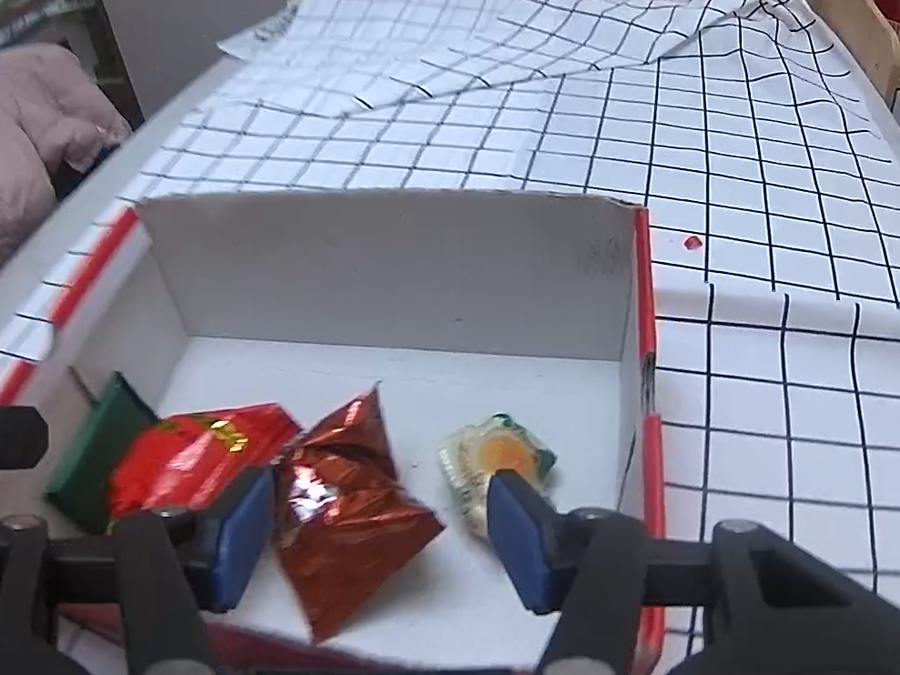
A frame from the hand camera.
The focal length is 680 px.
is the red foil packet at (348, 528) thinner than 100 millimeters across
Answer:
yep
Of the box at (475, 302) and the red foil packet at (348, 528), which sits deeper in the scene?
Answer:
the box
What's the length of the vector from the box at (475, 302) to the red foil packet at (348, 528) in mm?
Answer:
149 millimeters
